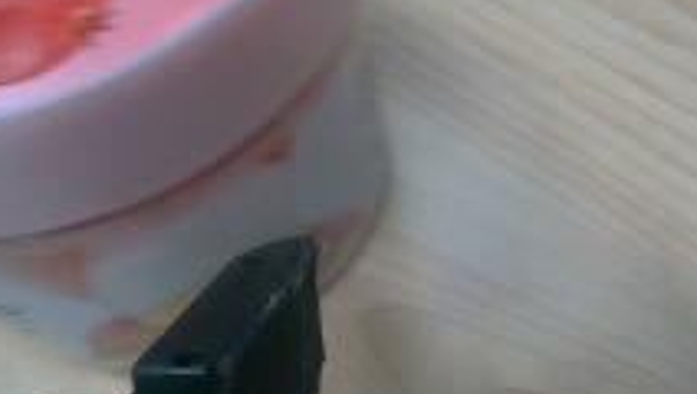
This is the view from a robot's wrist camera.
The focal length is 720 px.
<question>How far off is the tub @ (67, 73) from whoever took this picture (inches)?</question>
<answer>3.3</answer>
<question>does the camera sit more than 3.5 inches from the point at (609, 64)</question>
<answer>yes</answer>
<question>Say the depth of the point at (136, 175). In inches, please.</question>
<answer>3.7</answer>
